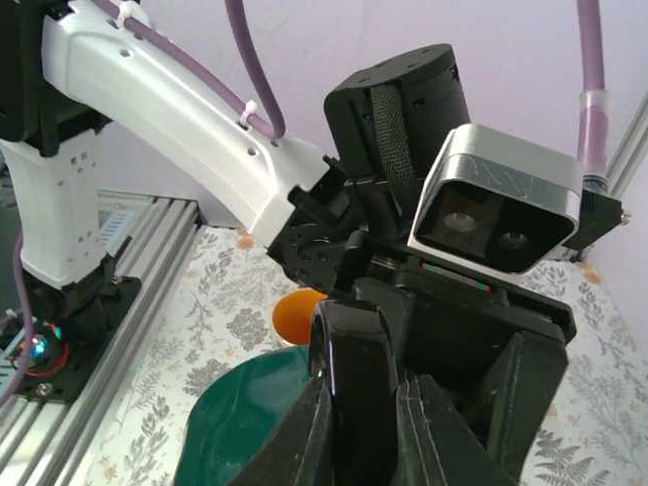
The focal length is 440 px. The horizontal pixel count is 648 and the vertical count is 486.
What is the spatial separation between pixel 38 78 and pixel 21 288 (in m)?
0.282

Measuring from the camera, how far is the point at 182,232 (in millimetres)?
777

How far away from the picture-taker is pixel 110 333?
1.970ft

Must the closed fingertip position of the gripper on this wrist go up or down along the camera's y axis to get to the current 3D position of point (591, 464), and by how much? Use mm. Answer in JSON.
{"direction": "down", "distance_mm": 228}

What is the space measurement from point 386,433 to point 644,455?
617 mm

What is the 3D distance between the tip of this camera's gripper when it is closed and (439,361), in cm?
9.2

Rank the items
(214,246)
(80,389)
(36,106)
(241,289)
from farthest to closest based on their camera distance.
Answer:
(214,246)
(241,289)
(80,389)
(36,106)

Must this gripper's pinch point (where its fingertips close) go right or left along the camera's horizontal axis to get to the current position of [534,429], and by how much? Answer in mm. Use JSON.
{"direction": "right", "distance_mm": 58}

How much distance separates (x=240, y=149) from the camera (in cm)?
26.8

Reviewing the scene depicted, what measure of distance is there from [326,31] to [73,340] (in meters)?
0.526

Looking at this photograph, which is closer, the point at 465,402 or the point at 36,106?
the point at 465,402

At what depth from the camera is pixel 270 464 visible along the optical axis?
5.9 centimetres

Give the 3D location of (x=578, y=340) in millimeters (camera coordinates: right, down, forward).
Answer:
(384, 148, 620)

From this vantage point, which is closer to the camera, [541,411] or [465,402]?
[541,411]

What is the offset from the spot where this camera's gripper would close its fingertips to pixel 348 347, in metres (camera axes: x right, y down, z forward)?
(-0.005, -0.013, -0.005)

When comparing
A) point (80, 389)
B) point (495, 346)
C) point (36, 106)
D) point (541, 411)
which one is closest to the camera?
point (541, 411)

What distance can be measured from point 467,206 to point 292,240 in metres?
0.159

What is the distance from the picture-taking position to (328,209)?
0.267m

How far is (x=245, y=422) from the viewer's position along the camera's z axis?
0.119 meters

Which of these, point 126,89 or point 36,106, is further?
point 36,106

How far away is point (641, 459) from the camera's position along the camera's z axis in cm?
48.7

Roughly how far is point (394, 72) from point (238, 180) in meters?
0.120

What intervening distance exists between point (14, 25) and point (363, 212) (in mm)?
229

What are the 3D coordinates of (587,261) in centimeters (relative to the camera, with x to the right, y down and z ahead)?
(49.3, 3.5, 76.8)

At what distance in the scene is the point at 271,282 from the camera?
0.692 m

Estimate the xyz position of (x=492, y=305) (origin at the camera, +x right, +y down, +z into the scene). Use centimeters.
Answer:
(6.5, 2.4, 16.3)

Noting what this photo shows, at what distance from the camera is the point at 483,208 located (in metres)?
0.128
